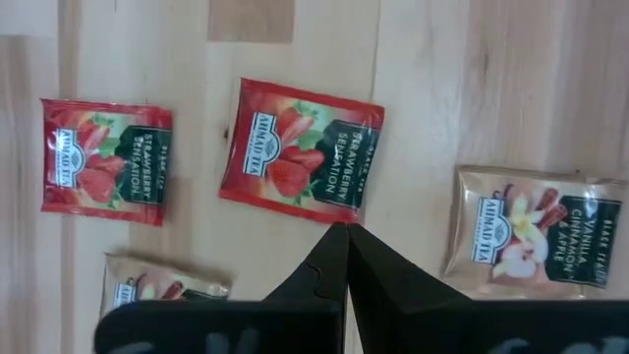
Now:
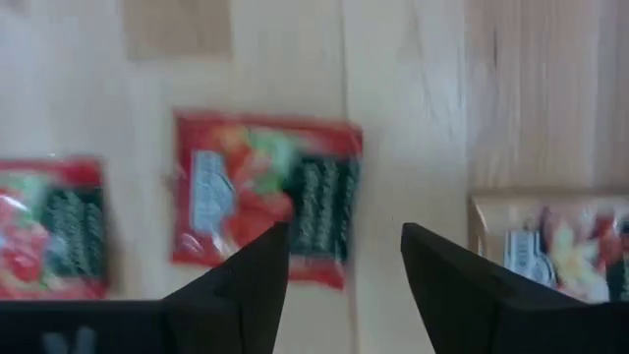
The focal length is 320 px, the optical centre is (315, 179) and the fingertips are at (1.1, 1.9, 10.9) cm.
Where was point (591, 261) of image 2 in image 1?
[537, 226]
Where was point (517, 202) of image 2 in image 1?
[490, 175]
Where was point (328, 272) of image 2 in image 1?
[345, 217]
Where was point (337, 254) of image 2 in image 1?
[353, 203]
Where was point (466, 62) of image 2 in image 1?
[464, 72]
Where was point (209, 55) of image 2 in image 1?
[273, 41]
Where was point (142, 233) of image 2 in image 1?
[199, 173]
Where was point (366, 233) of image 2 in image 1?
[377, 191]
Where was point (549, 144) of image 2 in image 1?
[518, 135]
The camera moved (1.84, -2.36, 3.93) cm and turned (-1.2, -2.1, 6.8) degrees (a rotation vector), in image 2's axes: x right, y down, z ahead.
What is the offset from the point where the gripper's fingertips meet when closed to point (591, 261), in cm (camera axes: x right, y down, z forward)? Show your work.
Same point in image 1: (537, 226)
Lens distortion: small
Without the rotation = (537, 226) rotated by (1.2, 2.1, -6.8) degrees = (558, 192)
Disparity in y = 192 - 261 = -69 px
Pixels from centre = 192 - 179 = 13 px
Depth = (focal length × move down - pixels from centre × move ahead) / disparity = (320 × (-2.36) - 13 × 3.93) / (-69) = (-755.2 - 51.09) / (-69) = -806.29 / (-69) = 11.7 cm
Right of the camera = (x - centre x) × depth / focal length = (591 - 315) × 11.7 / 320 = 10.1 cm
Down from the camera = (y - centre y) × depth / focal length = (261 - 179) × 11.7 / 320 = 3.0 cm
Offset = (right, down, depth) - fingertips = (10.1, 3.0, 11.7) - (1.1, 1.9, 10.9) = (9.0, 1.1, 0.8) cm
Between the fingers? no
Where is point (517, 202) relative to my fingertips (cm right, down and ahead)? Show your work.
Same point in image 1: (490, 175)
Lens distortion: small
Without the rotation = (490, 175) rotated by (1.2, 2.1, -6.8) degrees = (504, 146)
Disparity in y = 146 - 202 = -56 px
Pixels from centre = 146 - 179 = -33 px
Depth = (focal length × move down - pixels from centre × move ahead) / disparity = (320 × (-2.36) - (-33) × 3.93) / (-56) = (-755.2 - (-129.69)) / (-56) = -625.51 / (-56) = 11.2 cm
Right of the camera = (x - centre x) × depth / focal length = (517 - 315) × 11.2 / 320 = 7.1 cm
Down from the camera = (y - centre y) × depth / focal length = (202 - 179) × 11.2 / 320 = 0.8 cm
Offset = (right, down, depth) - fingertips = (7.1, 0.8, 11.2) - (1.1, 1.9, 10.9) = (6.0, -1.1, 0.3) cm
Between the fingers? no
